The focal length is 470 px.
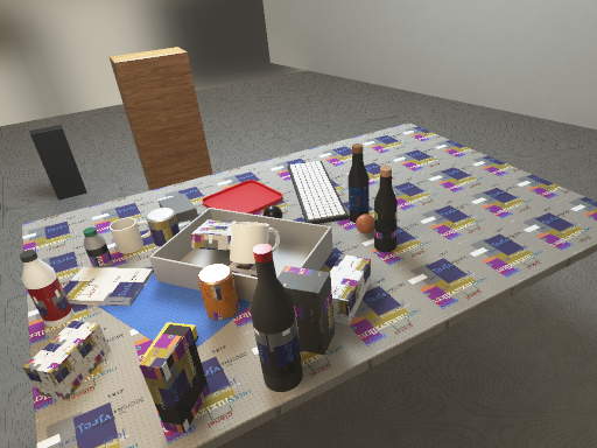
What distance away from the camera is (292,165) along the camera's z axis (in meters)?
1.756

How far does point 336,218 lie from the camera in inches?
55.26

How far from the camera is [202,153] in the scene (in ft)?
8.783

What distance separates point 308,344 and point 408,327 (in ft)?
0.733

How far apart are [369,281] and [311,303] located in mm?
278

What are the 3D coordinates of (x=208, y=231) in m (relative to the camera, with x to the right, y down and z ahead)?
(-0.220, 0.020, 1.190)

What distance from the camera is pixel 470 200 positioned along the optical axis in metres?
1.446

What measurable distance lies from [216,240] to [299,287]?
35.0 centimetres

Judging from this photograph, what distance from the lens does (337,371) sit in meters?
0.908

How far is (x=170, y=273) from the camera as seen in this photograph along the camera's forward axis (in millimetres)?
1194

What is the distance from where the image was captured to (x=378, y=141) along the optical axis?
1933 mm

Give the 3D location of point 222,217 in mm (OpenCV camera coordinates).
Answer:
(-216, -17, 1385)

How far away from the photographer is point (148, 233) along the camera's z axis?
1.397m

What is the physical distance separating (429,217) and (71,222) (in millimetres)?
1112

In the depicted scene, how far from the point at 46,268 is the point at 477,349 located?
148.2cm

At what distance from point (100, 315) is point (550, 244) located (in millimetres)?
1147

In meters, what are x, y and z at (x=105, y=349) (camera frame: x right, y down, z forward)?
(-0.399, 0.262, 1.012)

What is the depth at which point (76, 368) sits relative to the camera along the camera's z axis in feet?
3.091
